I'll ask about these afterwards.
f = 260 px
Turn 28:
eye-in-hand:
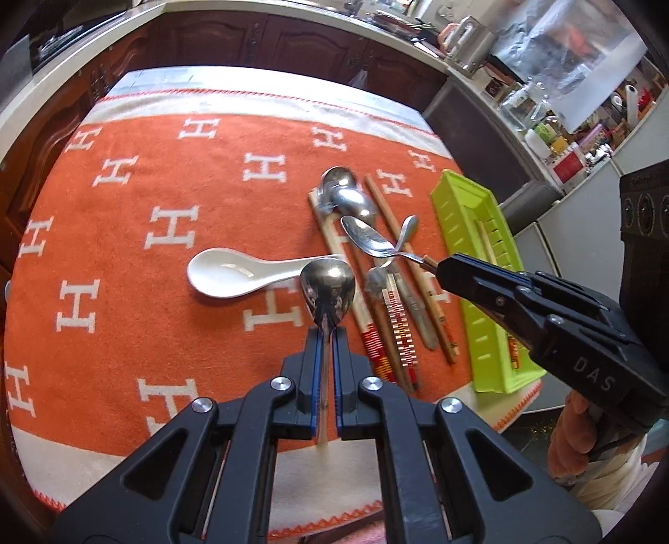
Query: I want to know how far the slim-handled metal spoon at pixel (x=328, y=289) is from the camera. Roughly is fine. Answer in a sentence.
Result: That's 0.12 m.
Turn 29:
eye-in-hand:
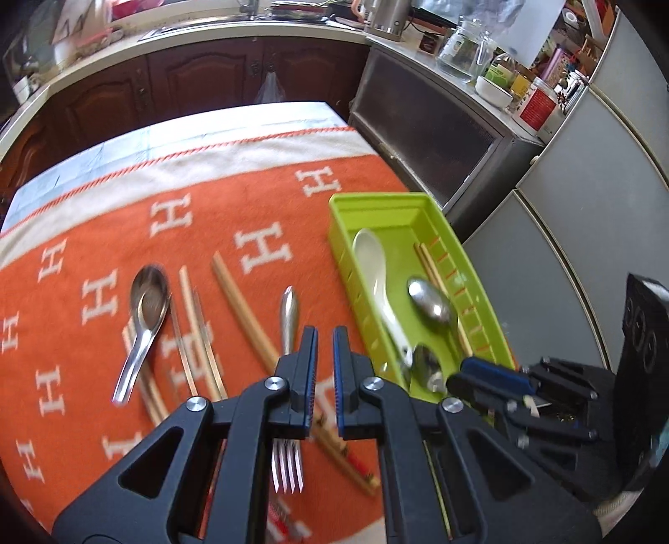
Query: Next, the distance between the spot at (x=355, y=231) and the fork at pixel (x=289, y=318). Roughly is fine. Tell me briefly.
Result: Looks like 0.12 m.
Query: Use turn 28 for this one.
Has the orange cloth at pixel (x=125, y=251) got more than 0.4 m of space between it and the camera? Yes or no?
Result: no
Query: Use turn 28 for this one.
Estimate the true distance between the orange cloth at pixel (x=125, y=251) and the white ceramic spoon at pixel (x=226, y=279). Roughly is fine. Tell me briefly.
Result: About 0.10 m, straight-line.
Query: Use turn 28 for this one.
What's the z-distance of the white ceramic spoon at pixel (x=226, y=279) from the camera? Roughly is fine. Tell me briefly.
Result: About 0.19 m.
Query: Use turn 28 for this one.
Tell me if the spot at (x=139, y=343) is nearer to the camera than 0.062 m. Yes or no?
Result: no
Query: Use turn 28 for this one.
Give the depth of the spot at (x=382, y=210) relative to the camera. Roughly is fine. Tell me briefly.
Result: Looks like 0.29 m.
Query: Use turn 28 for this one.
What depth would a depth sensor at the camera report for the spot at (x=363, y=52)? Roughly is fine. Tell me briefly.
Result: Around 0.70 m.
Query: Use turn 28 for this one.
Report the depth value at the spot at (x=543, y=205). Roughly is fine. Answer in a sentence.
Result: It's 0.59 m away.
